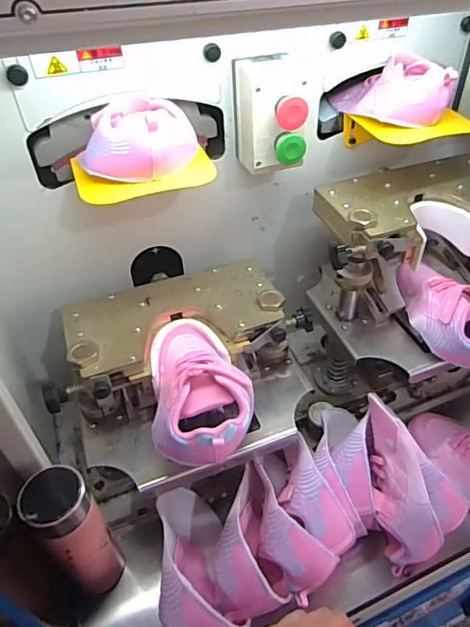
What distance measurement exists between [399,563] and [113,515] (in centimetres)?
40.5

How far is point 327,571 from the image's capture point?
0.586 meters

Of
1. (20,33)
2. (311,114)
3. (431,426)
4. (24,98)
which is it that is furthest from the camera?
(431,426)

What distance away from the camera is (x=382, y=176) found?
70.5 centimetres

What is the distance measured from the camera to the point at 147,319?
641 mm

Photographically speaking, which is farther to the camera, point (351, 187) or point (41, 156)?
point (351, 187)

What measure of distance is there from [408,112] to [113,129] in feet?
1.240

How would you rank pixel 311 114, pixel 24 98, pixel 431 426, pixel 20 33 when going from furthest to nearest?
pixel 431 426 → pixel 311 114 → pixel 24 98 → pixel 20 33

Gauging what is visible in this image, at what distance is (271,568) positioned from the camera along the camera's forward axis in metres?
0.594

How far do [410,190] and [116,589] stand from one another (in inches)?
27.01

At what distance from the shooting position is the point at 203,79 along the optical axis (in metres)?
0.574

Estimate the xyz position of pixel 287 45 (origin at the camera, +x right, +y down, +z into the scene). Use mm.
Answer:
(66, -332, 575)

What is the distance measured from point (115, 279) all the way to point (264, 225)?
0.244m

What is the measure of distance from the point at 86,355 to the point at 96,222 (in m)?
0.187

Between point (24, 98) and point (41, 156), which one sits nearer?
point (24, 98)

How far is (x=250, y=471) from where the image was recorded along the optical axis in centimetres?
66.7

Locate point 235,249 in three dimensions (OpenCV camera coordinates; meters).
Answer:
(0.002, -0.105, 0.767)

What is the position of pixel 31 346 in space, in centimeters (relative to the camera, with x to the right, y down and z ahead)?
(-31.4, 5.0, 76.8)

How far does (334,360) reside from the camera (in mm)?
800

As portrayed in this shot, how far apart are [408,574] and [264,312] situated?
1.291ft

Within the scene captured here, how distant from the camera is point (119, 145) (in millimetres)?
498

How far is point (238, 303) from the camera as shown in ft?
2.140

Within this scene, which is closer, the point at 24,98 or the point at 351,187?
the point at 24,98
